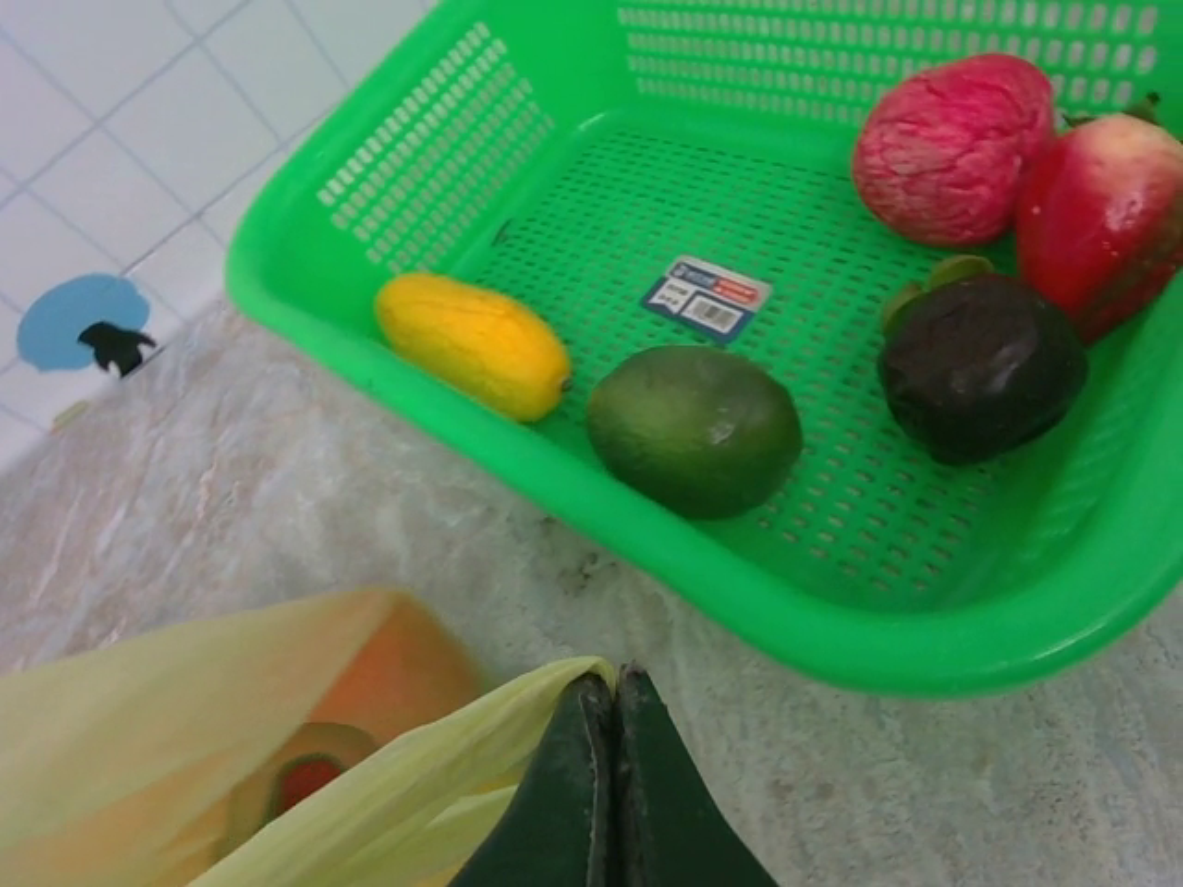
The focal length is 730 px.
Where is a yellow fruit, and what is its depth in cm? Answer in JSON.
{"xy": [477, 340], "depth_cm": 31.0}
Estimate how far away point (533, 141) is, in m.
0.415
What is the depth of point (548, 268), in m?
0.382
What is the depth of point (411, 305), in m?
0.333
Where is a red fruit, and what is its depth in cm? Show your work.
Location: (951, 139)
Edges: (879, 106), (1021, 177)
Span in the image = √((1021 - 879)² + (177 - 106)²) = 159 px
Physical span ≈ 5.7 cm
Depth = focal length · physical span / span in the image = 730 · 5.7 / 159 = 26.2 cm
